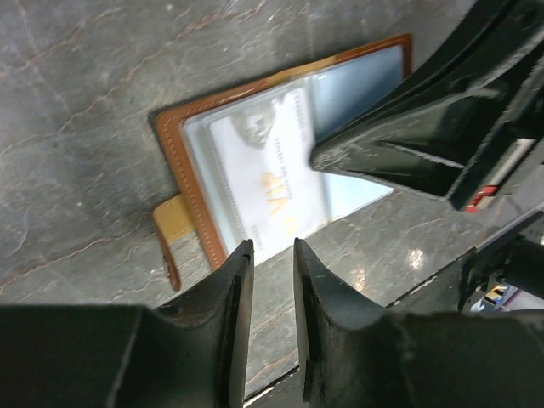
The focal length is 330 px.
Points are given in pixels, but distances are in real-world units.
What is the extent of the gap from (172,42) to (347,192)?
134 mm

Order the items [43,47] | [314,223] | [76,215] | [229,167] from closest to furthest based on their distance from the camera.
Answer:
[43,47] → [76,215] → [229,167] → [314,223]

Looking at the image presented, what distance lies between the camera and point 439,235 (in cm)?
33.0

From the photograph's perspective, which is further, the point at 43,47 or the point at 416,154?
the point at 416,154

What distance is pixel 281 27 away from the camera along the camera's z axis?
6.65 inches

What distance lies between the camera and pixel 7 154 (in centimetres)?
12.4

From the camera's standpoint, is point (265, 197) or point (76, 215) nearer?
point (76, 215)

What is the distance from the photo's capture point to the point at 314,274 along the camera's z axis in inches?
3.98

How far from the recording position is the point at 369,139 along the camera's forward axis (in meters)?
0.175

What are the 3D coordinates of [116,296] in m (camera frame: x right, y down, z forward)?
(-0.080, 0.046, 0.165)

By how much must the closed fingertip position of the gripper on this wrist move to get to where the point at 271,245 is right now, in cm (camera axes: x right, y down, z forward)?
(-0.1, 0.5, 5.3)

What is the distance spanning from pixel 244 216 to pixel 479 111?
13.2 centimetres

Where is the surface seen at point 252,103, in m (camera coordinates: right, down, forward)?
(-0.012, -0.050, 0.163)

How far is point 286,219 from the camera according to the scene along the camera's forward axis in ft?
0.656

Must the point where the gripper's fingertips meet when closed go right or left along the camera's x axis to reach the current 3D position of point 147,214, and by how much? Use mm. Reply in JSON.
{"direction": "left", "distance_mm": 61}

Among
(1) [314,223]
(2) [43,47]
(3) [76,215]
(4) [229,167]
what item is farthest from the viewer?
(1) [314,223]

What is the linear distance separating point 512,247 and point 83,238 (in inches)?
18.27

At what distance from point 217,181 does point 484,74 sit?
0.430ft

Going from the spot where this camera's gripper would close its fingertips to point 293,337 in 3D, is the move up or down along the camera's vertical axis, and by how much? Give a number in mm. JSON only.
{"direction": "down", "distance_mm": 81}

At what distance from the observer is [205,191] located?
16.8 cm

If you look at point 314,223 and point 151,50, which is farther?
point 314,223

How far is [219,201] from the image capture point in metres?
0.173

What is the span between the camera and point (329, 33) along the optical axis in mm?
186

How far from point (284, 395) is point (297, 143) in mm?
208

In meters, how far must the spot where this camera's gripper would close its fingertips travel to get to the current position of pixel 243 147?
0.054

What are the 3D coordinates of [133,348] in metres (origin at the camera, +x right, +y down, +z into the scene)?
(-0.014, 0.014, 0.032)

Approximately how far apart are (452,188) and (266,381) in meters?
0.191
